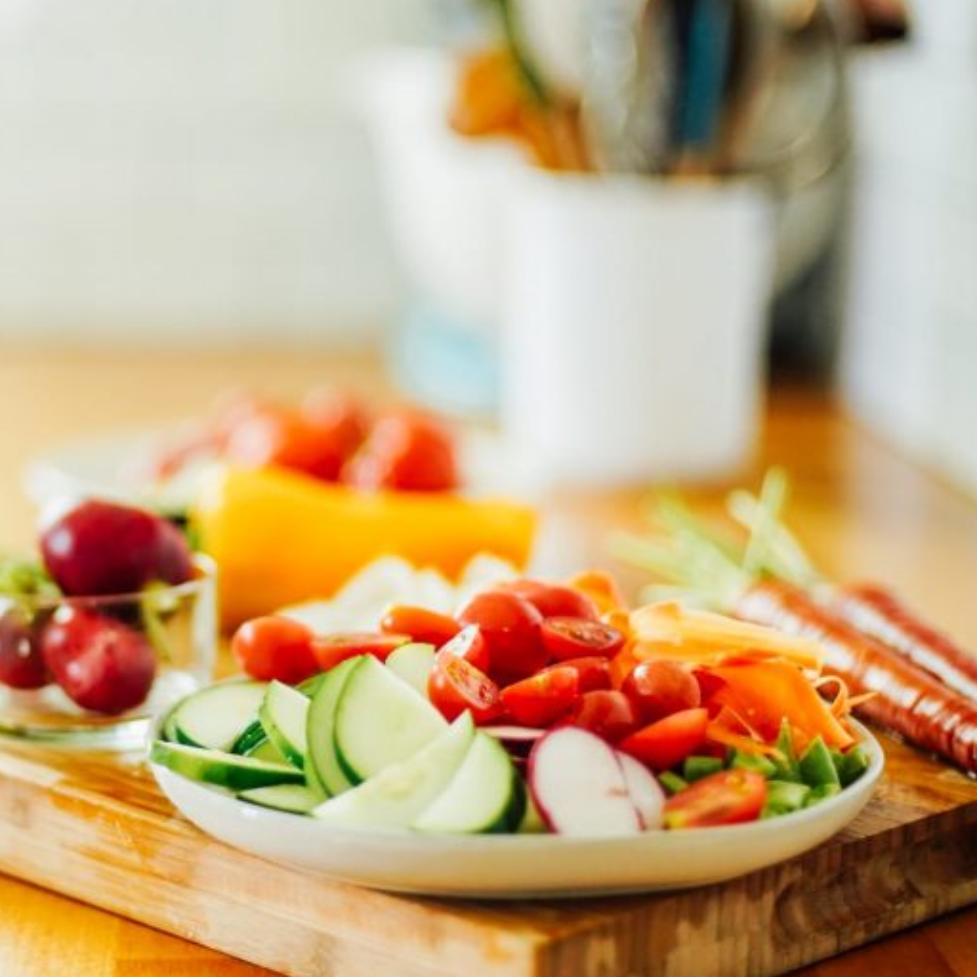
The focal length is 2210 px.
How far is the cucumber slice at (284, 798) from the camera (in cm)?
86.2
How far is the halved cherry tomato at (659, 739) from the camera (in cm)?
85.2
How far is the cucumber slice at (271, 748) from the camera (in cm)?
89.8
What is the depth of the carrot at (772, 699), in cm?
90.7
